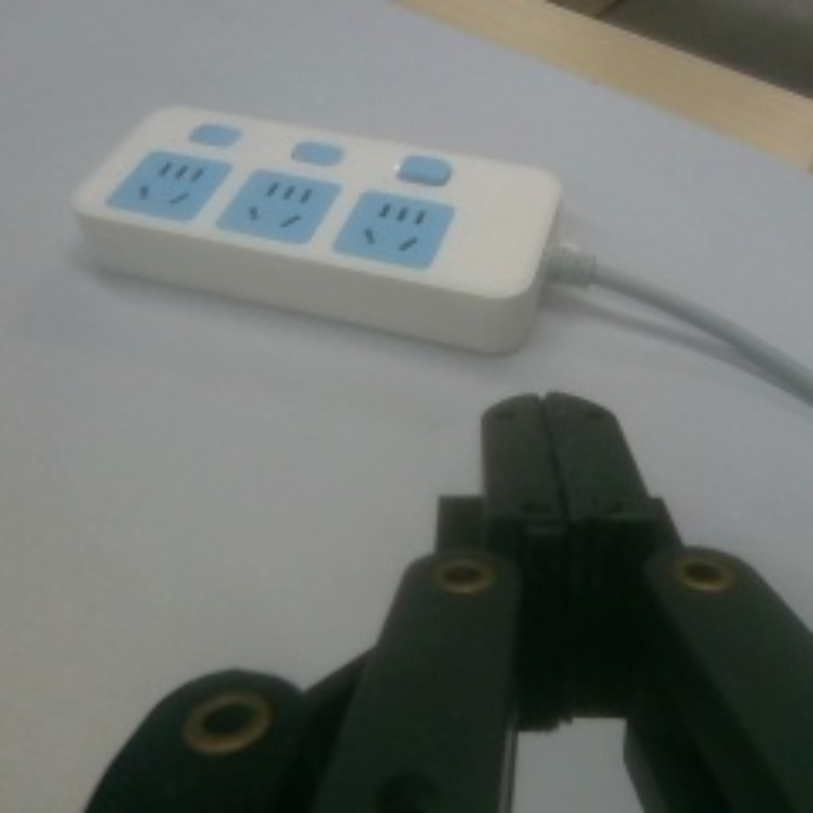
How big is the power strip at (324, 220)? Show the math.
Actual size ≈ 16.7 cm
Edges: (93, 171), (540, 267)
Size in pixels = √((540 − 93)² + (267 − 171)²) = 457 px
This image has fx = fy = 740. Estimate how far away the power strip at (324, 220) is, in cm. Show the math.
Distance from the camera = focal length × actual size / size in pixels = 740 × 16.7 / 457 = 27.0 cm
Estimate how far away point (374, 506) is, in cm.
22.2
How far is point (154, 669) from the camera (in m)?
0.19
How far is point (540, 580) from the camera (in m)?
0.08
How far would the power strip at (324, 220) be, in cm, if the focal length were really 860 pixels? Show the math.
Distance from the camera = focal length × actual size / size in pixels = 860 × 16.7 / 457 = 31.4 cm
